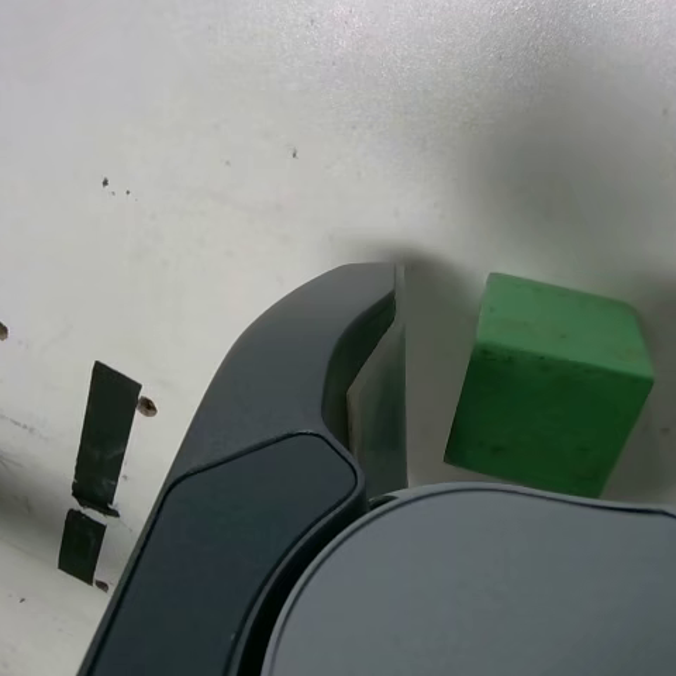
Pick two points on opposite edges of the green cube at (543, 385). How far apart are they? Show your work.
Actual size: about 3.8 cm
Edge pixels: (468, 368), (641, 409)
Size in the image = sqrt((641 - 468)^2 + (409 - 368)^2) = 178 px
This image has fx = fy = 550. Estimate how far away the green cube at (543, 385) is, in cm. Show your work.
Distance = focal length * actual size / size in the image = 550 * 3.8 / 178 = 11.7 cm
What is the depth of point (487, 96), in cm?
13.5
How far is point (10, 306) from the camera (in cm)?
20.8
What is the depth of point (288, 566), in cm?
6.1
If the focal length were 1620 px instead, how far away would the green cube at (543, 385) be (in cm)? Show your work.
Distance = focal length * actual size / size in the image = 1620 * 3.8 / 178 = 34.6 cm
